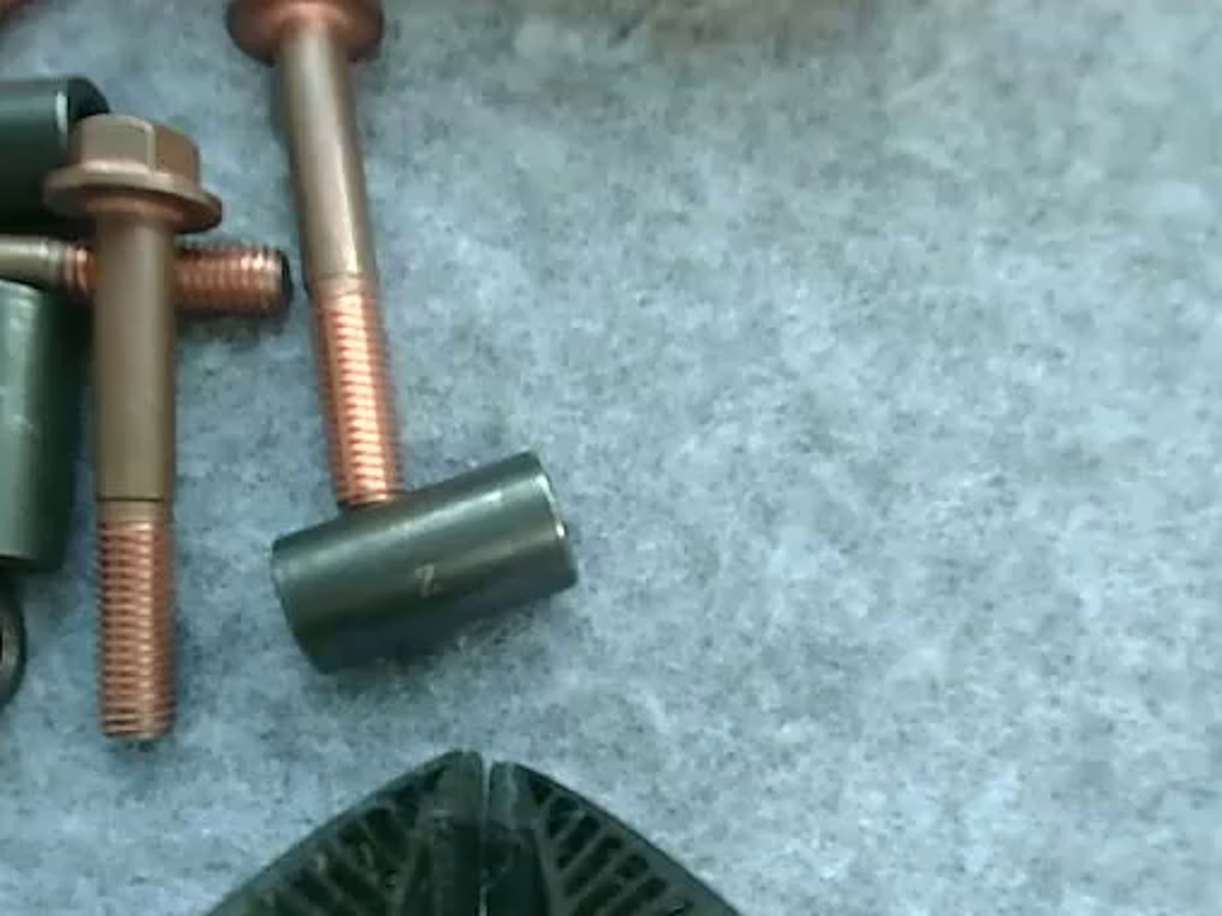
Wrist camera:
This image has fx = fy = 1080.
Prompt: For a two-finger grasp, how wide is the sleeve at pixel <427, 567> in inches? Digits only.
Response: 0.7

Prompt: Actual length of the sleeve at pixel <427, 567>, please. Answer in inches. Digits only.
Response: 1.4

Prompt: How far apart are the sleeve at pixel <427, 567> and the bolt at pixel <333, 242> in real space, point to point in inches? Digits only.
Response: 1.8

